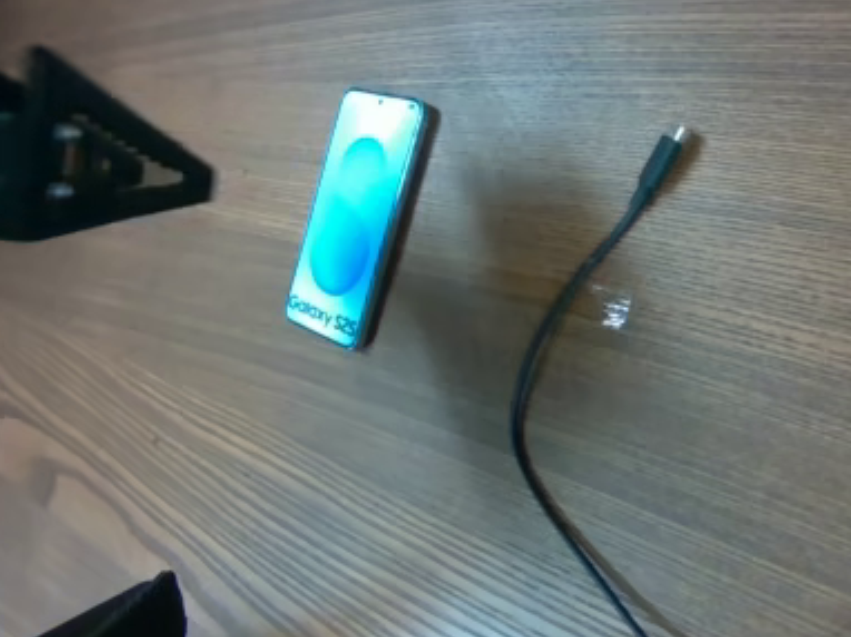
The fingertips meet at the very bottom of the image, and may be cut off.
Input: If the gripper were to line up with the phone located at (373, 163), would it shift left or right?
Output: left
